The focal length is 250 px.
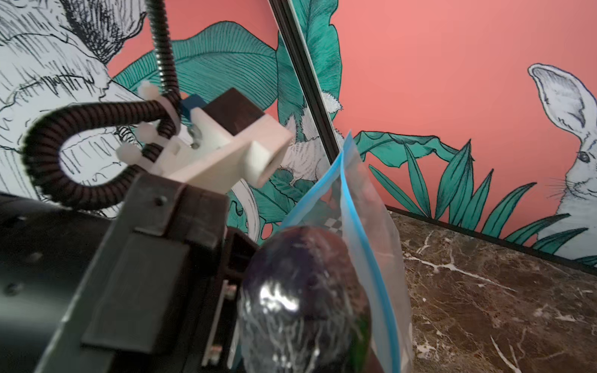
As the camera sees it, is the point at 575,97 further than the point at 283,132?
Yes

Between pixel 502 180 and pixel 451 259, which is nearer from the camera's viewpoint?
pixel 502 180

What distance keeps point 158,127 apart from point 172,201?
0.073 metres

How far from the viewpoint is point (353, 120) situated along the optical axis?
25.78 inches

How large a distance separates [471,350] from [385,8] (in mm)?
534

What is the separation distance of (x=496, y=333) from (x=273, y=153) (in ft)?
1.434

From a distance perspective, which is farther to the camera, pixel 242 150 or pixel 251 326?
pixel 242 150

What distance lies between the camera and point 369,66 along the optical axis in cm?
54.0

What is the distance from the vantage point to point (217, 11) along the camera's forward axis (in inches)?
22.05

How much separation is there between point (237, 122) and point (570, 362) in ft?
1.559

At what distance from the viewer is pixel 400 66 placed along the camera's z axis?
487 millimetres

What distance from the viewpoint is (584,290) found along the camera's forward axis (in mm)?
351

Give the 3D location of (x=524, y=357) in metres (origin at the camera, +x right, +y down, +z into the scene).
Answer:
(0.306, 0.216, 0.319)

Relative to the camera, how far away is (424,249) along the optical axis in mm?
523

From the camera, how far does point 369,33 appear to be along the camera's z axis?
1.653 feet

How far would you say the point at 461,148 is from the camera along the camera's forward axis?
47.0 centimetres

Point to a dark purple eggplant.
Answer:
(299,324)

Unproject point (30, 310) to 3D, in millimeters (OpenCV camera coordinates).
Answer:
(-80, 34, 75)
